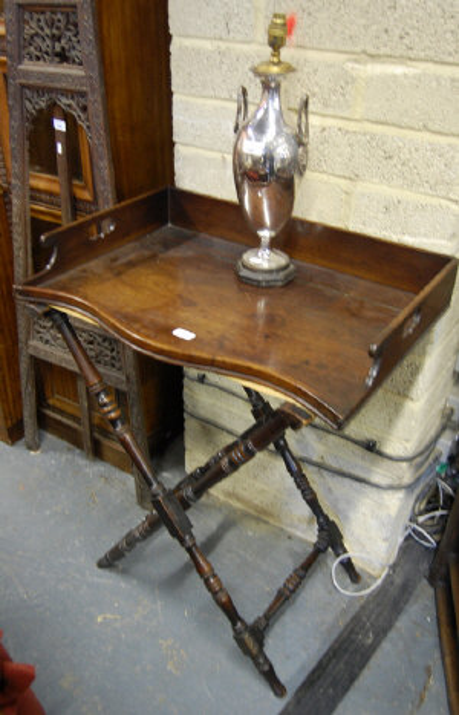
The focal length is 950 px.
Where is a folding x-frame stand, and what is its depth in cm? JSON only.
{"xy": [198, 487], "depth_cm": 191.7}
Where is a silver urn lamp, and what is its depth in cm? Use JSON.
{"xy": [270, 164], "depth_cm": 179.6}
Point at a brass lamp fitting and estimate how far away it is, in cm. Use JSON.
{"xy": [276, 48], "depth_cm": 175.8}
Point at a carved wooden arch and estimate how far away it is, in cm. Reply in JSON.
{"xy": [55, 98], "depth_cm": 219.8}
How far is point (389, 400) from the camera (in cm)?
208.2
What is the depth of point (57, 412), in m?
2.73
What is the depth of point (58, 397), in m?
2.70
